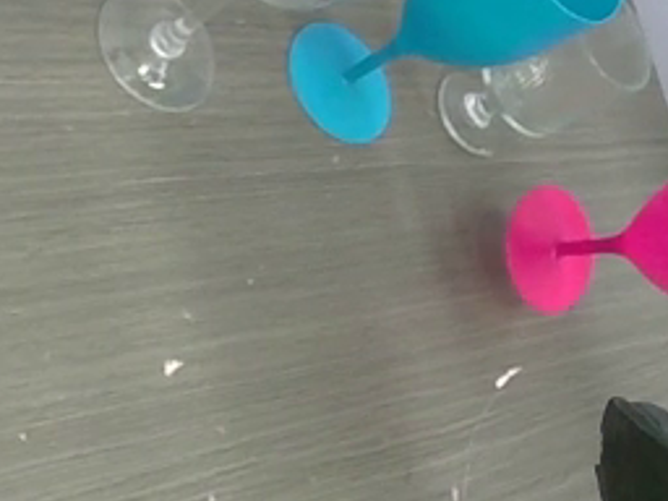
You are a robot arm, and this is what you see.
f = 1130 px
Let me check the distance from point x=544, y=429 to point x=144, y=9. (in cm) About 33 cm
Give me the depth of point x=517, y=348. (in cm) About 68 cm
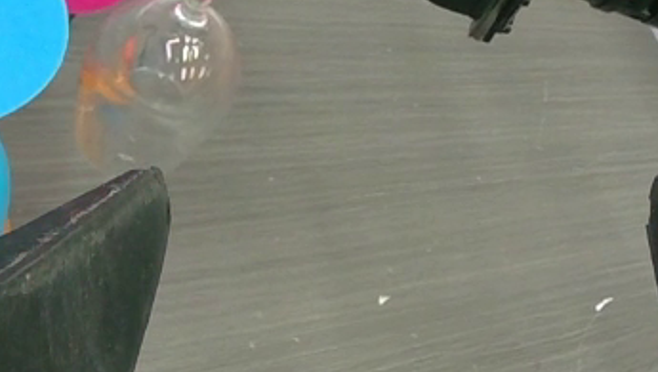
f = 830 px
Let me check the distance from point x=498, y=369 to point x=493, y=247. (in cm) About 11 cm
Give me the depth of point x=620, y=313. (in cm) About 77 cm
